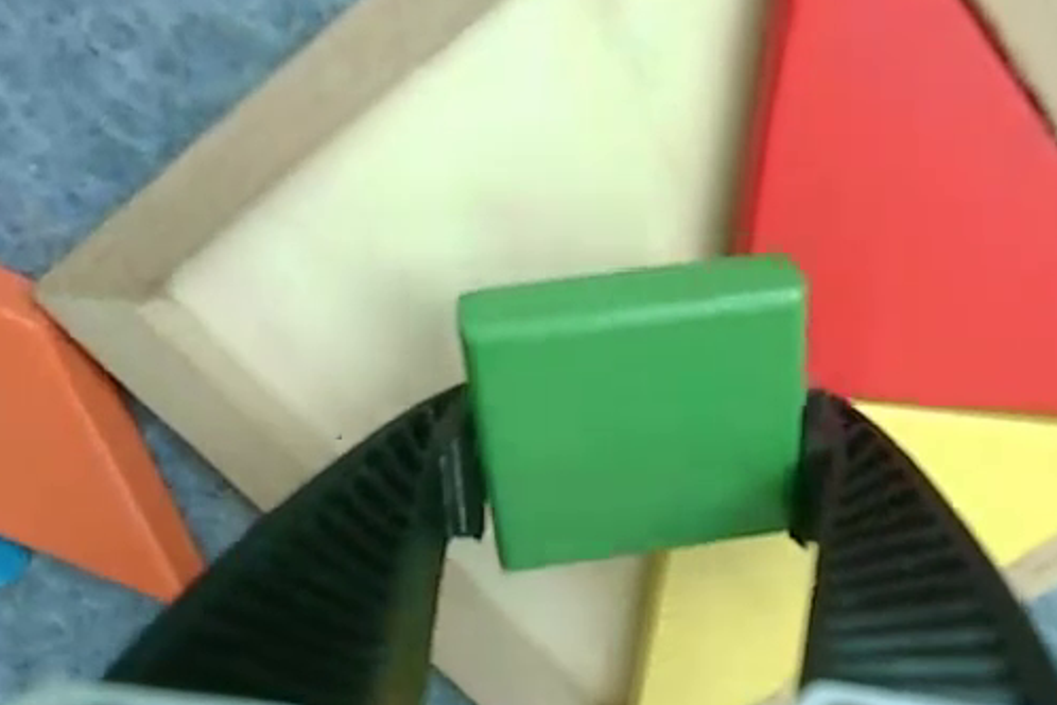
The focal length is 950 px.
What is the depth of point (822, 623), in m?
0.084
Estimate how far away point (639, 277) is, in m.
0.099
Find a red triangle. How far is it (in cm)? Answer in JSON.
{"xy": [928, 238], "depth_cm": 11.3}
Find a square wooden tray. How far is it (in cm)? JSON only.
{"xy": [400, 5], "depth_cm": 10.6}
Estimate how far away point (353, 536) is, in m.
0.095
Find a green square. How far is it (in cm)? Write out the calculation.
Position in the image: (631, 396)
Edge pixels: (437, 438), (806, 390)
Span in pixels = √((806 - 437)² + (438 - 390)²) = 372 px
True span ≈ 4.1 cm
Depth = focal length · true span / span in pixels = 950 · 4.1 / 372 = 10.5 cm
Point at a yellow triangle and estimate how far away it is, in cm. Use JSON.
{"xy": [971, 478], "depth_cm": 12.5}
